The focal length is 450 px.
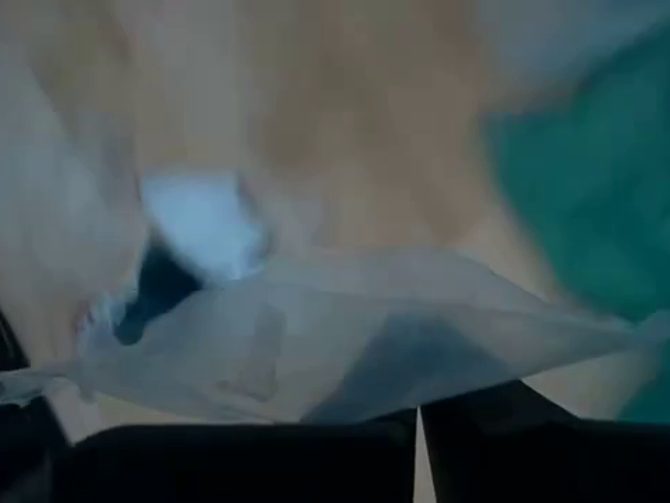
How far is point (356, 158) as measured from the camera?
0.364 m

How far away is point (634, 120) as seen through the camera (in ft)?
1.002

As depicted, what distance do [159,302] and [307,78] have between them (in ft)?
0.716

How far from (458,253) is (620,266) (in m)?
0.116

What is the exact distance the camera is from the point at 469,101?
35.3 cm

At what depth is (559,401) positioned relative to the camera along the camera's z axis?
0.332 metres

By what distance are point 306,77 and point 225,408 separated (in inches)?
10.93

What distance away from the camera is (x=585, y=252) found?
1.058ft

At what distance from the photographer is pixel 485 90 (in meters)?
0.352

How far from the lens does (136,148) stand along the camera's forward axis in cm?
39.1

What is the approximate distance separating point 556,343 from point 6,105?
0.495 metres

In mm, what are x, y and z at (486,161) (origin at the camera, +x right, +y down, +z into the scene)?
(119, -71, 349)

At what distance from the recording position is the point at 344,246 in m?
0.363

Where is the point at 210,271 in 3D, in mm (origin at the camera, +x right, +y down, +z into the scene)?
(-100, 16, 377)

